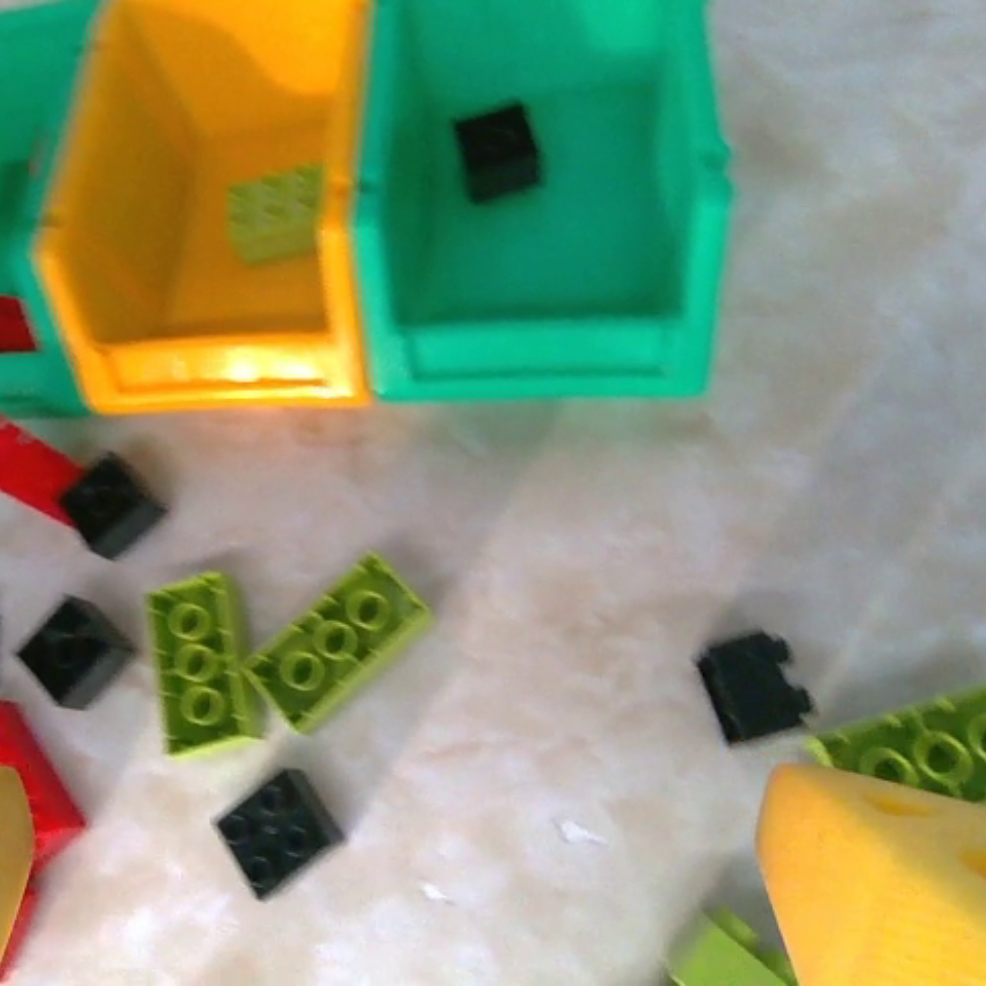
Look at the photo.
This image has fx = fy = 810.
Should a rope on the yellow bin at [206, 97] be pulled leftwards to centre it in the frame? no
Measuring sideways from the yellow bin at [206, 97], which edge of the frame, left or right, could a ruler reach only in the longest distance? right
